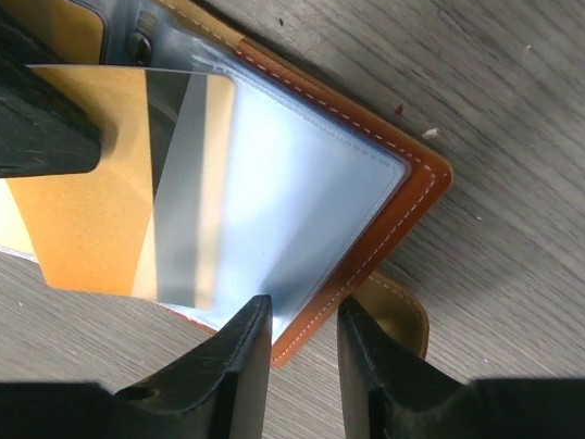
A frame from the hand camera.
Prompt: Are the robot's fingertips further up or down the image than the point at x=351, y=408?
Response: up

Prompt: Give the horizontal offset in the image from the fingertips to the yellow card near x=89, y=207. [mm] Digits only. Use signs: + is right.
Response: -58

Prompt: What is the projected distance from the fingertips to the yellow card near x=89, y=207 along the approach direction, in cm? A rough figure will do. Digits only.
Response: 1

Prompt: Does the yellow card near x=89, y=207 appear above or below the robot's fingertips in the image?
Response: above

